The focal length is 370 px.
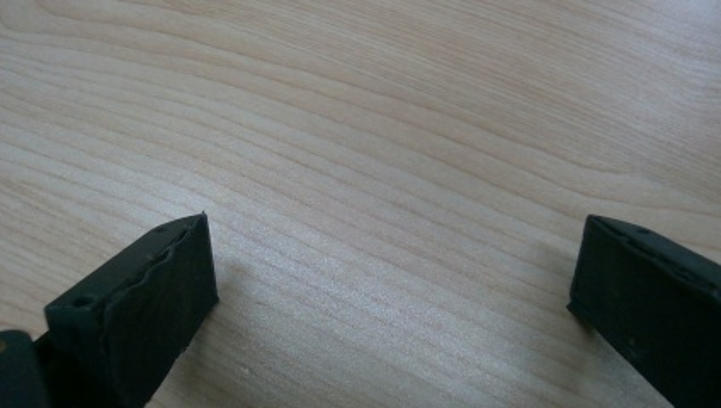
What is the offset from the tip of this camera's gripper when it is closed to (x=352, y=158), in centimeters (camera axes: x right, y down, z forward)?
(-1.1, -2.1, 0.3)

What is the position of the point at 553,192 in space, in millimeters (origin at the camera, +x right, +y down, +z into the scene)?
(58, -3, 110)

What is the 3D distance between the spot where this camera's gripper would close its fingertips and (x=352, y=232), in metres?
0.01

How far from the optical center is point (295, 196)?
0.362 feet

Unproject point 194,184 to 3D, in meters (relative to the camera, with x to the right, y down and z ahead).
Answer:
(-0.050, -0.006, 0.112)

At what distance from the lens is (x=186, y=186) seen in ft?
0.37

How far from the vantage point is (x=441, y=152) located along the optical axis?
4.58 inches

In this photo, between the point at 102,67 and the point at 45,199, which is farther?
the point at 102,67

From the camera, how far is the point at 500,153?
11.6 cm

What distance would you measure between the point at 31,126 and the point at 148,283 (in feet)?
0.34

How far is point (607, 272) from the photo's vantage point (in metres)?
0.07

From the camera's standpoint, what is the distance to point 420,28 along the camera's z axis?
0.14 metres

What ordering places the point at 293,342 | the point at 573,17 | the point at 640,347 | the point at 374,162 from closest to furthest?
1. the point at 640,347
2. the point at 293,342
3. the point at 374,162
4. the point at 573,17

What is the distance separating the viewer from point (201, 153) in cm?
11.7

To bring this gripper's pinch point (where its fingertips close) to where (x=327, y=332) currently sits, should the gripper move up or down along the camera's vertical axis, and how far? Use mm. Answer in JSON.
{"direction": "down", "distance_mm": 26}

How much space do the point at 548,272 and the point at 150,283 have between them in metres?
0.09

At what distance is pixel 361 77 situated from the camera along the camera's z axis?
0.13 meters

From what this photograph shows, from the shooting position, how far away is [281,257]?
102 mm

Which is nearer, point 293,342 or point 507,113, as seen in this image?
point 293,342

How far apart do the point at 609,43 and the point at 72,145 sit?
19.3 cm

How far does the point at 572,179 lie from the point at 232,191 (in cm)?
10.3

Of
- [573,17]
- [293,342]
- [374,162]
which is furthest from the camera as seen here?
[573,17]

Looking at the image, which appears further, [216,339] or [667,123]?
[667,123]

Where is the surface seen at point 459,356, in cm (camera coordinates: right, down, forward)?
(2.5, 3.8, 9.1)

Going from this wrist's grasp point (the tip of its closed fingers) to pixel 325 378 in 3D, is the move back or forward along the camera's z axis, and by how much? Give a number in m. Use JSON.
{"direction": "back", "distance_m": 0.023}

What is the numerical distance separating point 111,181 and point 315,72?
0.246 ft

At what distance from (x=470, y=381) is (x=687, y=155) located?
0.10 meters
